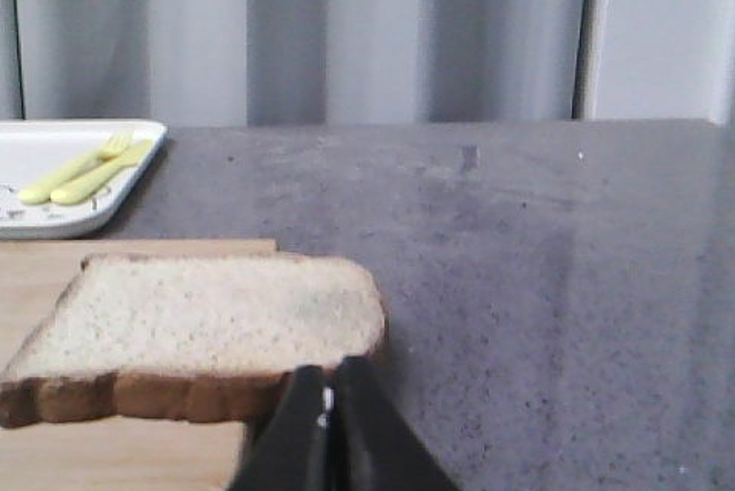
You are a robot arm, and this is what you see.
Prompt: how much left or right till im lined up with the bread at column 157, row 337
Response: Left: 69 mm.

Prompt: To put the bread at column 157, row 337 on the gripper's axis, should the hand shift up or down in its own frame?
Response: Down.

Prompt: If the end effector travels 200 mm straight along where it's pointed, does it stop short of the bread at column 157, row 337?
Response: Nope.

